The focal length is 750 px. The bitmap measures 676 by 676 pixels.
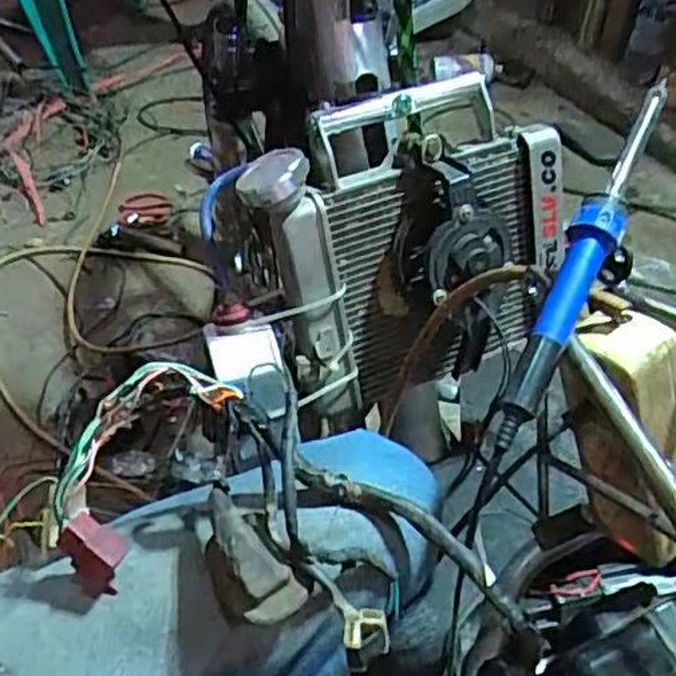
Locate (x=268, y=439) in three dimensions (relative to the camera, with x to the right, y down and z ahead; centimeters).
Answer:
(-3.5, 5.2, 38.5)

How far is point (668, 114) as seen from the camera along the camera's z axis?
4.416ft

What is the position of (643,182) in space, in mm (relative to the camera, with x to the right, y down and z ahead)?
(541, -275, 1334)

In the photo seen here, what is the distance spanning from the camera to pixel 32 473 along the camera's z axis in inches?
40.48

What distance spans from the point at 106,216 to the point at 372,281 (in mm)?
966

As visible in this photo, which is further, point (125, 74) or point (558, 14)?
point (125, 74)

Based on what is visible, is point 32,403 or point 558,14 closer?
point 32,403

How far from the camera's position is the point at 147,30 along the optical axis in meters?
2.00

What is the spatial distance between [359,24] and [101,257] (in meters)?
0.89

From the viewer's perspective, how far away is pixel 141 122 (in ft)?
5.40

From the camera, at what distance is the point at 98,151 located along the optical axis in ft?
4.95

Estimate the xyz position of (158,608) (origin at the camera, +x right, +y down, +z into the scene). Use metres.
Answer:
(-0.088, 0.132, 0.371)

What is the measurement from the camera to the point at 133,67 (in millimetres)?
1614

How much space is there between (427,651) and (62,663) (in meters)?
0.30

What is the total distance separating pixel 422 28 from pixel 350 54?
1.21 metres

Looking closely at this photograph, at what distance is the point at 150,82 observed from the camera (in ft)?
5.35

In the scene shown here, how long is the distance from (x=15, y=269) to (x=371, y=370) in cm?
94.0

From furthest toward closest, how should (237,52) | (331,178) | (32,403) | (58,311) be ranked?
(58,311) → (32,403) → (237,52) → (331,178)

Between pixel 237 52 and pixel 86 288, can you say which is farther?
pixel 86 288

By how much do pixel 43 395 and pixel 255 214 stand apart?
470 mm

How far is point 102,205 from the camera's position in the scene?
4.783 ft

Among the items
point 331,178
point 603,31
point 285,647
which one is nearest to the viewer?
point 285,647

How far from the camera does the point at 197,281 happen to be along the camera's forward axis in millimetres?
1229
